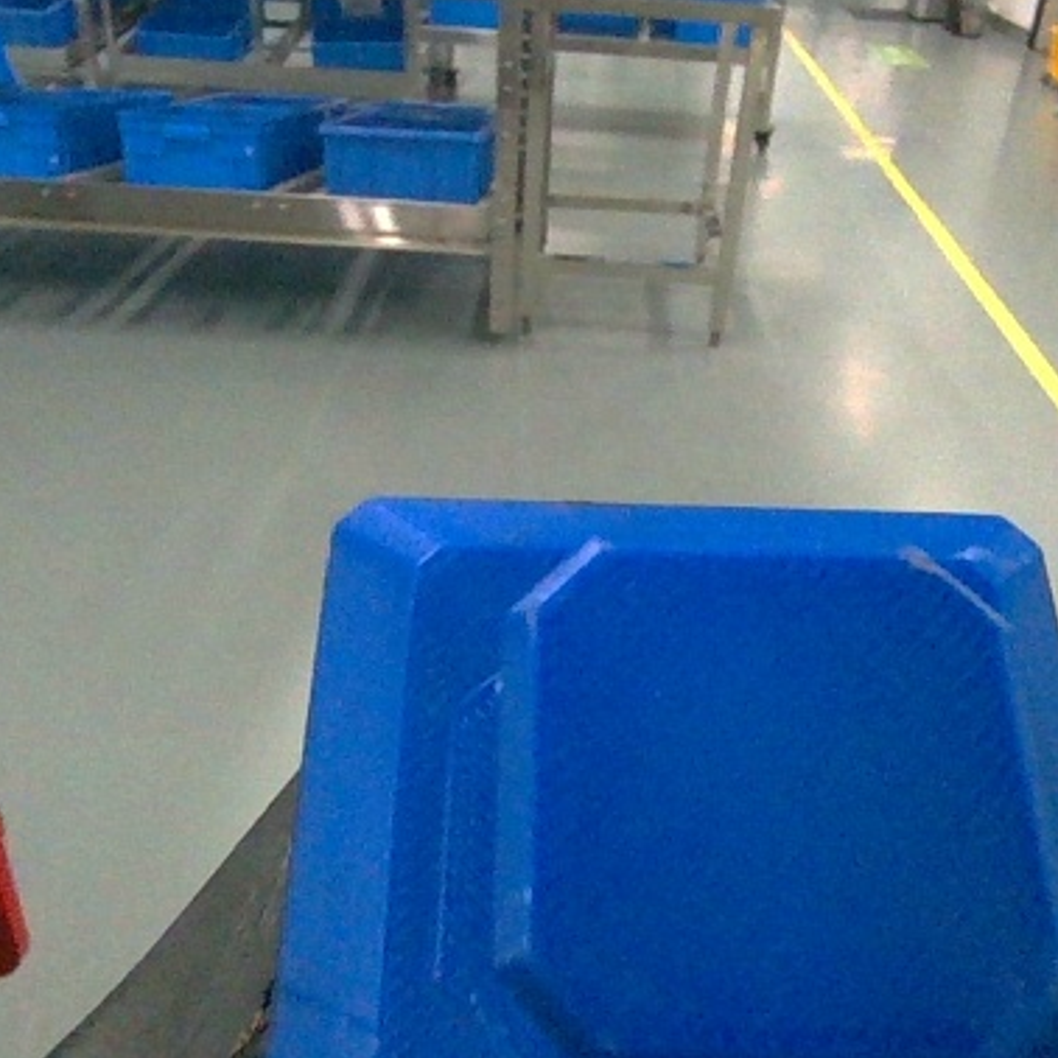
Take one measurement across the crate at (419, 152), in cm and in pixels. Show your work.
Actual size ~ 35.8 cm
Edge pixels: (326, 152), (491, 152)
Size in the image = 491 - 326 = 165 px
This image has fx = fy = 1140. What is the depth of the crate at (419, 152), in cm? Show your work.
Depth = focal length * actual size / size in the image = 1140 * 35.8 / 165 = 247.3 cm
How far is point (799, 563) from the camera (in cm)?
6.7
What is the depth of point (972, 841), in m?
0.07
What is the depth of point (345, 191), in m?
2.49
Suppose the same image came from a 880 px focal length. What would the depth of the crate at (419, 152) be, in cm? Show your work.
Depth = focal length * actual size / size in the image = 880 * 35.8 / 165 = 190.9 cm
